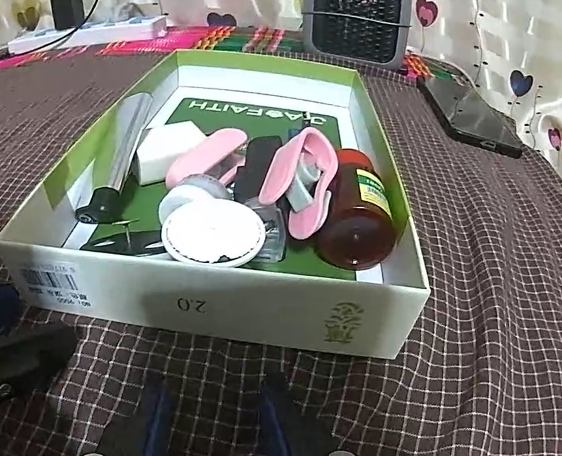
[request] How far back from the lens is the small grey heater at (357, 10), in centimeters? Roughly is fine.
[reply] 39 centimeters
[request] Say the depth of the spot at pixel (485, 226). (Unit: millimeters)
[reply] 197 millimeters
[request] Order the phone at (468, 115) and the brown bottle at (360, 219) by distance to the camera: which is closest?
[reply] the brown bottle
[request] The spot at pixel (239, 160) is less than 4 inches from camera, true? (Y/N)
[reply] N
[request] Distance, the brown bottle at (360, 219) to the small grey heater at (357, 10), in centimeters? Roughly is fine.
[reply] 34 centimeters
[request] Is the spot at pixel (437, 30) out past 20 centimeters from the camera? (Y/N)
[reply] Y
